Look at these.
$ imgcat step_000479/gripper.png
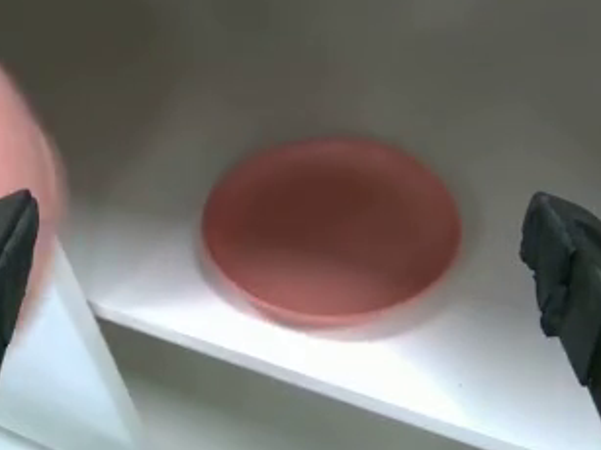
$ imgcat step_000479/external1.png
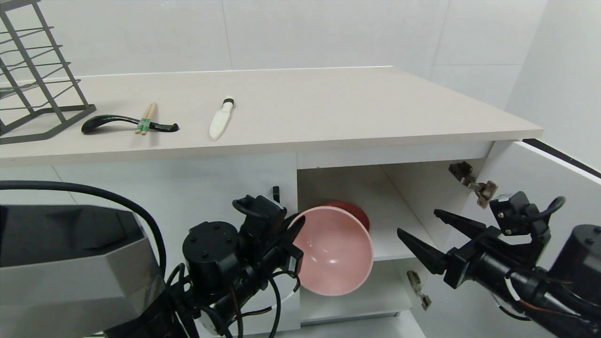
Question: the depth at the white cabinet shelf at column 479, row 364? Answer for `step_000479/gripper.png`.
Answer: 353 millimeters

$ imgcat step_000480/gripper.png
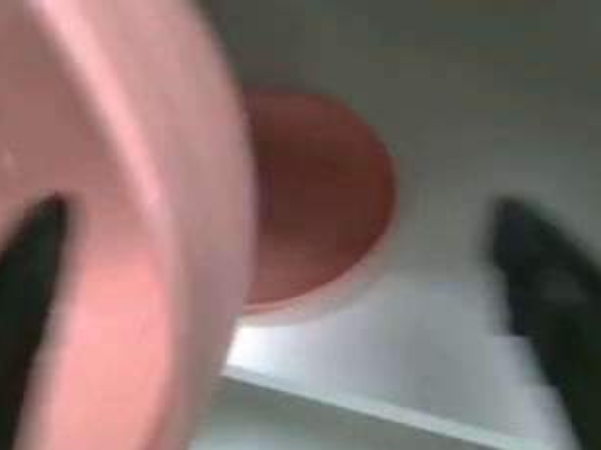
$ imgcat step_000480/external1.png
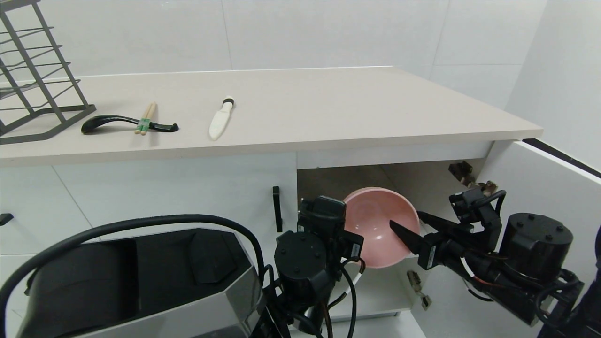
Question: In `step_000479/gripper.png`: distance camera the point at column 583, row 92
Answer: 492 millimeters

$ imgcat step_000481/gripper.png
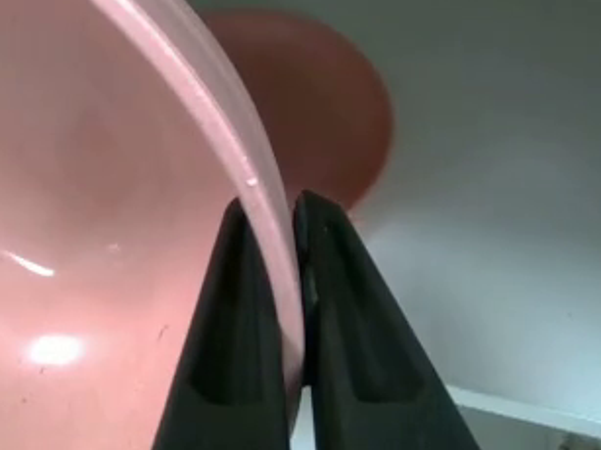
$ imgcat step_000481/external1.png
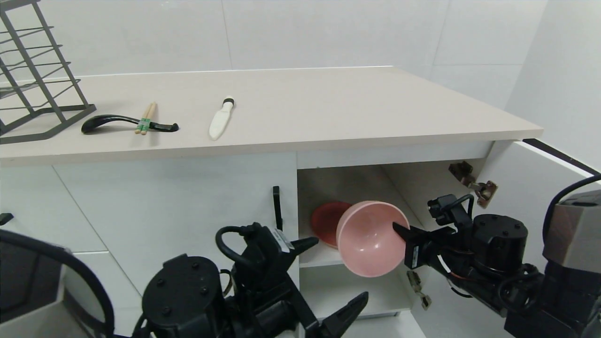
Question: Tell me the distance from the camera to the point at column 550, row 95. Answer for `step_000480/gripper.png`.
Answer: 398 millimeters

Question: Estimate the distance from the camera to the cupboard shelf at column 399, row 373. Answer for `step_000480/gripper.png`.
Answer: 300 millimeters

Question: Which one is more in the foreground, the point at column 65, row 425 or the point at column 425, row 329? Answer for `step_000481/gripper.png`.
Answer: the point at column 65, row 425

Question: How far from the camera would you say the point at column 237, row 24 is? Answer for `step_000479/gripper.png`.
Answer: 585 millimeters

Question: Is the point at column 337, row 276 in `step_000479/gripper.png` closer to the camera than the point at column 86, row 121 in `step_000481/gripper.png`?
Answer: no

